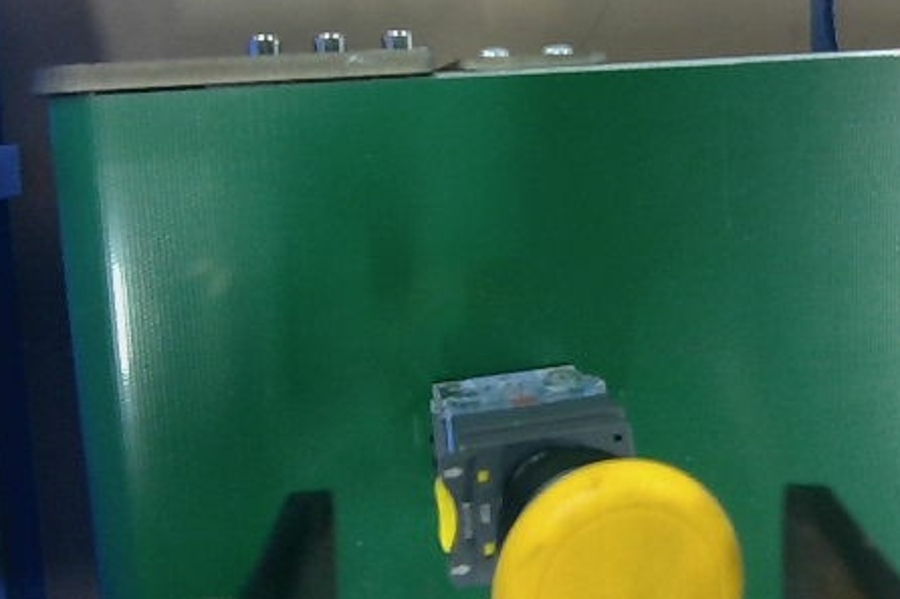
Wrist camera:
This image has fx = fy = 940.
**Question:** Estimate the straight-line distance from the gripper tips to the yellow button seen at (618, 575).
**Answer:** About 2.0 cm from the yellow button seen at (618, 575).

